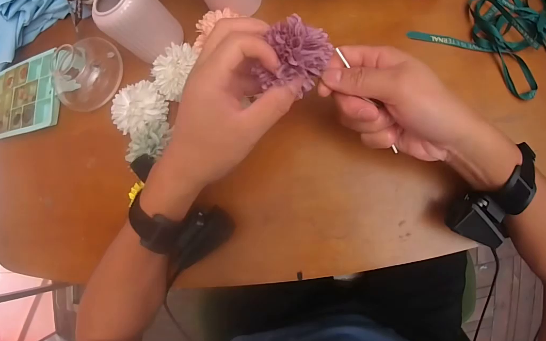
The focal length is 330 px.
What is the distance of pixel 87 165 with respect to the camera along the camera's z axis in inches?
14.84

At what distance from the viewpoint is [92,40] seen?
1.187 feet

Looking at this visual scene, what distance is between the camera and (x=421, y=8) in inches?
12.95

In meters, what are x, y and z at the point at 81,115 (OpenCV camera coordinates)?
(-0.255, -0.077, 0.385)

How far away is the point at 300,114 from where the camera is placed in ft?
1.10

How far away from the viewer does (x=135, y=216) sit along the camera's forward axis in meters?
0.26

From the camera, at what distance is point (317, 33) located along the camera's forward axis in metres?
0.23

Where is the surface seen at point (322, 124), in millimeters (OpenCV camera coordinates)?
(51, -47, 333)

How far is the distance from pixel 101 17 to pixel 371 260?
35.5 centimetres

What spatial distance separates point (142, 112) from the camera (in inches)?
13.01

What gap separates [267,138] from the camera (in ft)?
1.12

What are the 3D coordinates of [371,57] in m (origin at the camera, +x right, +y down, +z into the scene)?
(0.077, -0.085, 0.234)

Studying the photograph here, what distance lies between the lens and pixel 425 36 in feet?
1.07
